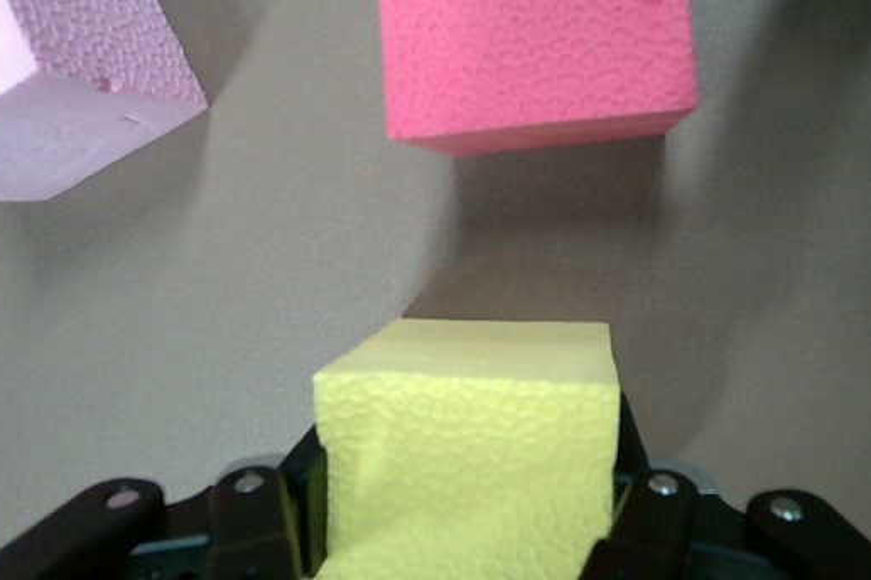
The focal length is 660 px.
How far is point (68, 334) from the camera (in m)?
0.205
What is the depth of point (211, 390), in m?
0.198
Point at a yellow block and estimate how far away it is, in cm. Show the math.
Position in the image: (470, 432)
Endpoints: (328, 456), (613, 456)
Size in the image = 613 − 328 = 285 px
Actual size ≈ 5.4 cm
Depth = focal length × actual size ÷ size in the image = 660 × 5.4 ÷ 285 = 12.5 cm
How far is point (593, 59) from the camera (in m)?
0.124
